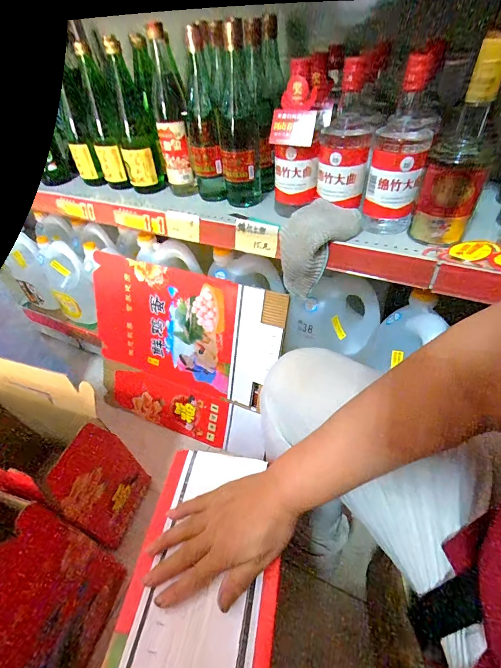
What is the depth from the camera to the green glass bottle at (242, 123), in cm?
57.0
